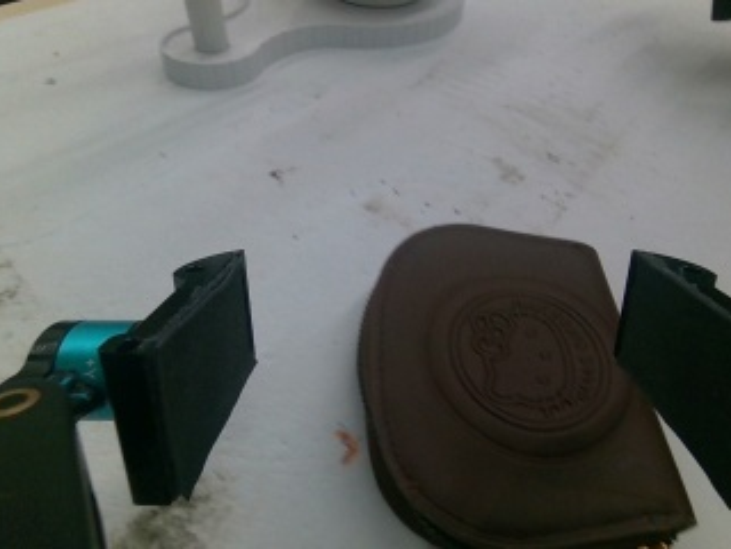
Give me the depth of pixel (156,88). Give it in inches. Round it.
11
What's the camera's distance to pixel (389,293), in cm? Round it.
16
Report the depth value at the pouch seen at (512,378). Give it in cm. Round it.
14
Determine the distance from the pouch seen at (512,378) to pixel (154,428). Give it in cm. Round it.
10
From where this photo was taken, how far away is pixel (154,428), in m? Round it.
0.07
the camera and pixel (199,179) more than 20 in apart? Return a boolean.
false
